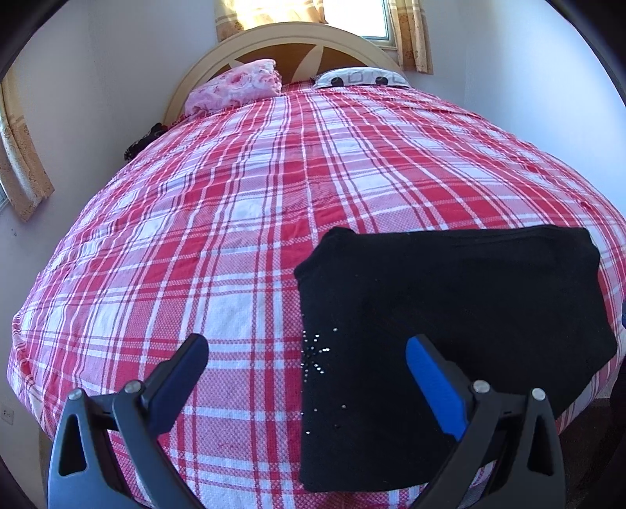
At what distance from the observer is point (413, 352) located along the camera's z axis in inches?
3.89

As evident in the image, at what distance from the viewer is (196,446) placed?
0.405 ft

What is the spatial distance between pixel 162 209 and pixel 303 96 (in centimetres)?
92.9

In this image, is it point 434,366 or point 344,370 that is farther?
point 344,370

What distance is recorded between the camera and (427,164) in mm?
305

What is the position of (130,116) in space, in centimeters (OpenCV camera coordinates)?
(-145.0, -124.6, 127.2)

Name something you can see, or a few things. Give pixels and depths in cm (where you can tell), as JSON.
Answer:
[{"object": "pink pillow", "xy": [234, 87], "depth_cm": 96.2}, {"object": "arched headboard", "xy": [297, 43]}, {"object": "pants", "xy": [450, 313], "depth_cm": 11.6}, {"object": "white patterned pillow", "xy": [362, 78], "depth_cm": 106.4}]

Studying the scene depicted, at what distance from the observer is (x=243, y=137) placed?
51.4cm

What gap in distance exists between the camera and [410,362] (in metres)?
0.099

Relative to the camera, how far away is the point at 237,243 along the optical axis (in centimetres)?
25.6

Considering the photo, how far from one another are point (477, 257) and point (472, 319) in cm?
4.3

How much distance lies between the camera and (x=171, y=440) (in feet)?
0.409

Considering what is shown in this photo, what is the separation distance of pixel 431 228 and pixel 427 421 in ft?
0.545

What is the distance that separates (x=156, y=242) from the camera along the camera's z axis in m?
0.285

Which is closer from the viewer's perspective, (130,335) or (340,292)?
(340,292)

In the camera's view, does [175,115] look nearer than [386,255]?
No

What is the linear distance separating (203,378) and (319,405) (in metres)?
0.096

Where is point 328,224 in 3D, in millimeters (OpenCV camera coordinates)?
(23, -45, 245)
